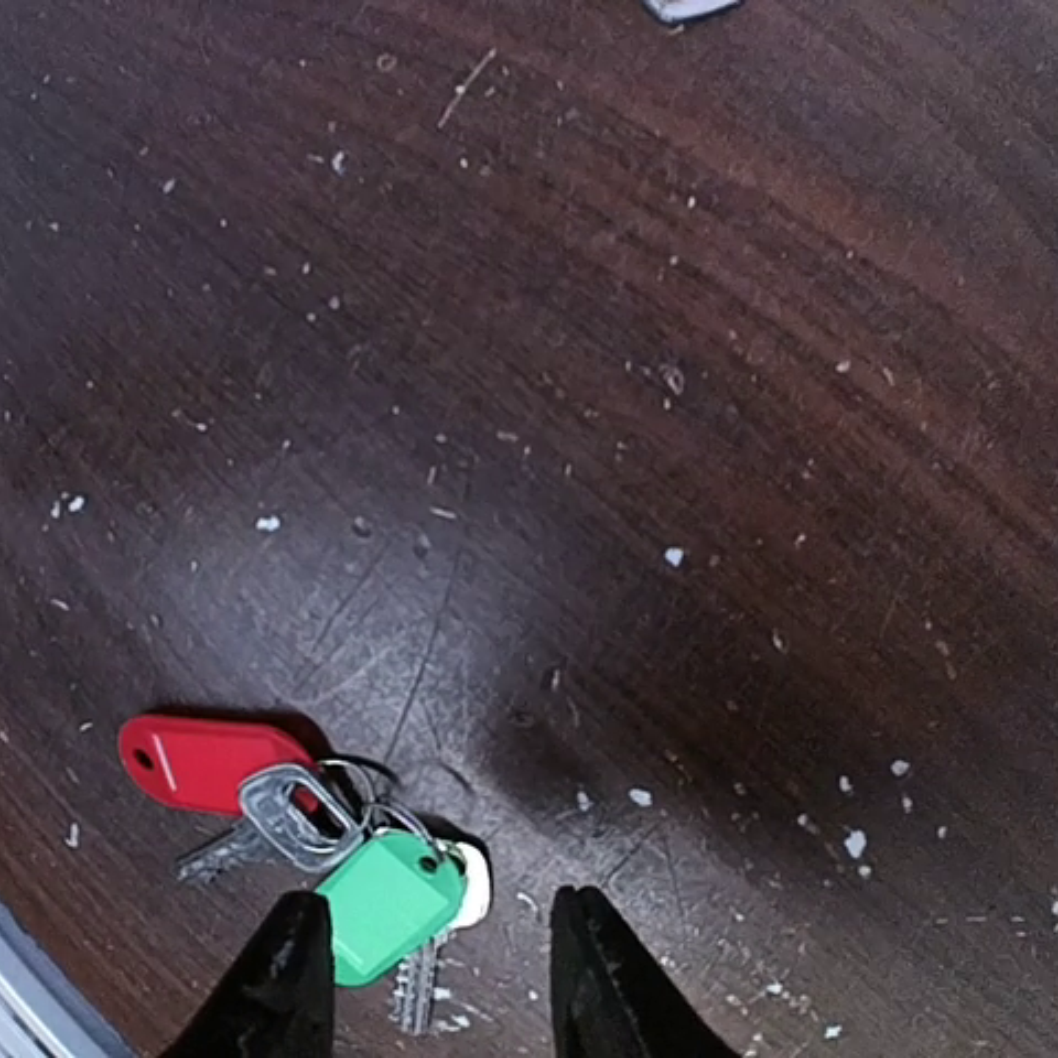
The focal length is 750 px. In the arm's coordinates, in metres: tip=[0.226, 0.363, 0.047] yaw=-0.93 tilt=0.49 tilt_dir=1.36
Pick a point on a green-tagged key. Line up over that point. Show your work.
Green-tagged key: at (397, 891)
Where the gripper would land: (506, 819)
Error right in the image ~ -0.019 m
Error up in the image ~ -0.015 m
Image right, in the arm's axes = (cos(yaw), sin(yaw)) = (cos(-0.93), sin(-0.93)) = (0.598, -0.802)
Image up, in the arm's axes = (-sin(yaw), cos(yaw)) = (0.802, 0.598)
Move = error right * image right + error up * image up = -0.019 * (0.598, -0.802) + (-0.015) * (0.802, 0.598) = (-0.023, 0.006) m
Goal = tip + move = (0.226, 0.363) + (-0.023, 0.006) = (0.203, 0.369) m
Length of the move = sqrt((-0.023)**2 + 0.006**2) = 0.024 m
Already lined up (within 0.02 m)? 0.024 >= 0.02, so no
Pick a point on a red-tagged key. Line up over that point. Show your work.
Red-tagged key: at (186, 761)
Where the gripper would land: (506, 819)
Error right in the image ~ -0.066 m
Error up in the image ~ 0.004 m
Image right, in the arm's axes = (cos(yaw), sin(yaw)) = (cos(-0.93), sin(-0.93)) = (0.598, -0.802)
Image up, in the arm's axes = (-sin(yaw), cos(yaw)) = (0.802, 0.598)
Move = error right * image right + error up * image up = -0.066 * (0.598, -0.802) + 0.004 * (0.802, 0.598) = (-0.036, 0.055) m
Goal = tip + move = (0.226, 0.363) + (-0.036, 0.055) = (0.190, 0.418) m
Length of the move = sqrt((-0.036)**2 + 0.055**2) = 0.066 m
Already lined up (within 0.02 m)? 0.066 >= 0.02, so no
